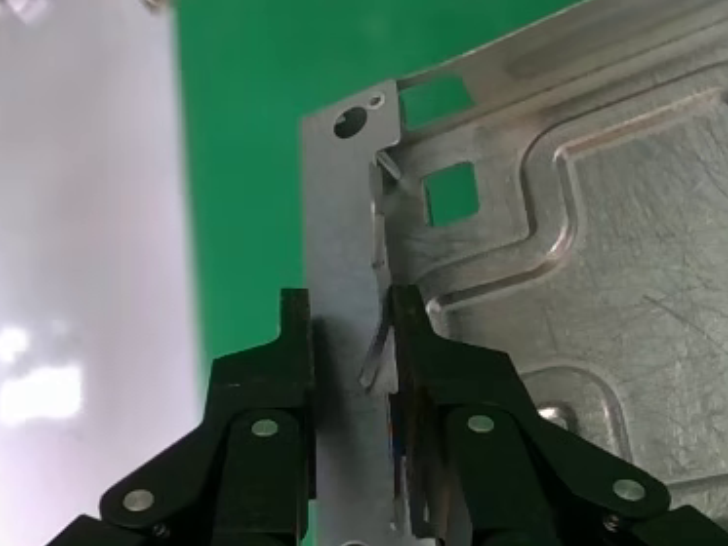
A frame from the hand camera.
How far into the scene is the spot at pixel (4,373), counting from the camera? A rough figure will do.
55 centimetres

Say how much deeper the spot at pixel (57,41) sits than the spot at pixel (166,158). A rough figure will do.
9 centimetres

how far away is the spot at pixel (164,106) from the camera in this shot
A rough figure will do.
52 centimetres

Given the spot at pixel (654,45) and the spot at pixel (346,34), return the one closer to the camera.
The spot at pixel (654,45)

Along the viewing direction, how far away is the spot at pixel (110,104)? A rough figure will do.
55 centimetres

